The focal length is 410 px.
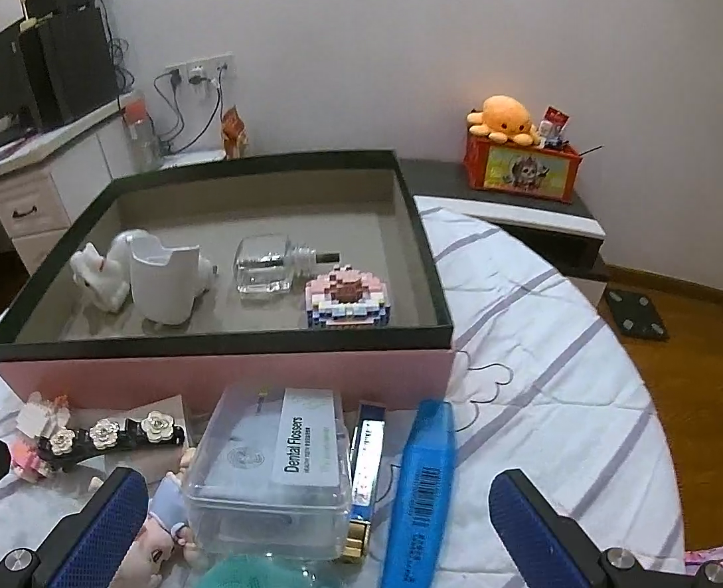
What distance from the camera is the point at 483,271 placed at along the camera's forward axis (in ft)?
1.007

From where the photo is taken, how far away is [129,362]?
7.23 inches

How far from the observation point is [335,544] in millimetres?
121

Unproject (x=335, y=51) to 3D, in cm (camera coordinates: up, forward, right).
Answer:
(75.0, 110.2, -5.7)

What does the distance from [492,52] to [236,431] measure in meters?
1.300

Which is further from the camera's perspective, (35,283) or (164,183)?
(164,183)

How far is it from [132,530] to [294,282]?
224mm

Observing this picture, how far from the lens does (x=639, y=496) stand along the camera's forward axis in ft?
0.544

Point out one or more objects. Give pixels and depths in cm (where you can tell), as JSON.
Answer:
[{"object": "black hair clip", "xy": [110, 436], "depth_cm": 16.1}, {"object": "brick cake", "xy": [349, 299], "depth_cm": 24.9}, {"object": "small doll", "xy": [155, 539], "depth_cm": 13.3}, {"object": "blue case", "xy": [419, 500], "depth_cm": 16.2}, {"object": "glass bottle", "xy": [267, 264]}, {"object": "round table", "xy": [556, 367], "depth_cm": 23.6}]

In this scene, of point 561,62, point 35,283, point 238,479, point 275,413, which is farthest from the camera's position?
point 561,62

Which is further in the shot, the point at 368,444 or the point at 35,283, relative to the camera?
the point at 35,283

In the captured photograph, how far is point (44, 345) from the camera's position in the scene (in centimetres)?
17.7

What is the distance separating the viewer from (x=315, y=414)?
17.0 cm

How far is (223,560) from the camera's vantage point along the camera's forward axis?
0.427 ft

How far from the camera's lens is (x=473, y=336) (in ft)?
0.840

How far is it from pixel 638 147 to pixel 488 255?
1.328 meters

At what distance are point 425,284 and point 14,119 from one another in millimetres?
1789

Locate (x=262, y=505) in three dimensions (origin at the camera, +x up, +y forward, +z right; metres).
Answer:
(-0.068, 0.117, -0.031)
